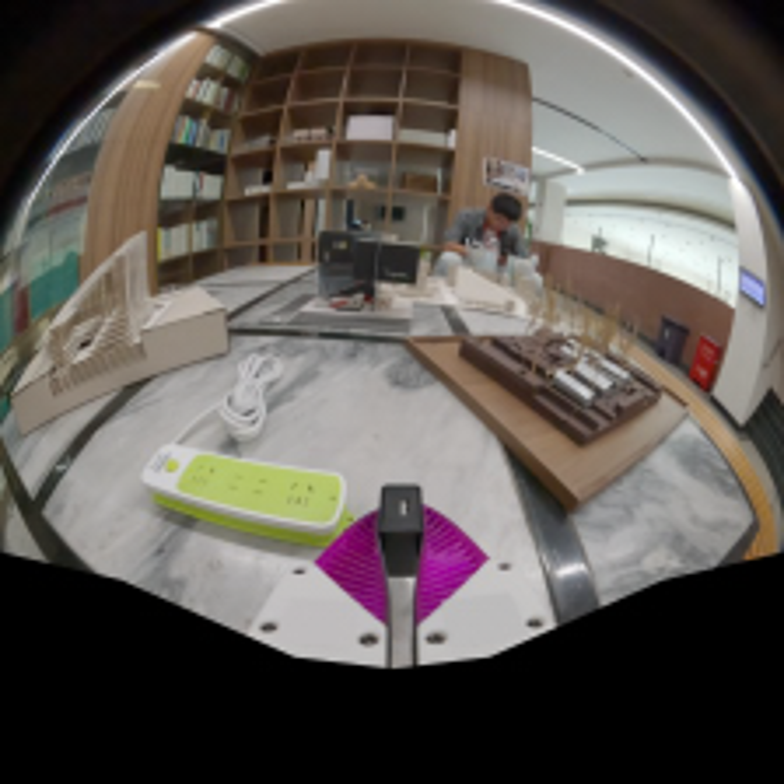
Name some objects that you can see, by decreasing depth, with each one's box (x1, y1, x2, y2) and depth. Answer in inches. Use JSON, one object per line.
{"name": "white architectural model", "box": [455, 266, 518, 315], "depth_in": 42.4}
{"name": "brown architectural model", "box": [458, 329, 662, 444], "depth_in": 15.4}
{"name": "white coiled power cord", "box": [175, 354, 284, 444], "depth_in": 12.2}
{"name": "wooden board", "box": [406, 336, 686, 511], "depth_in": 11.9}
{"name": "green power strip", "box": [144, 444, 354, 546], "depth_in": 8.5}

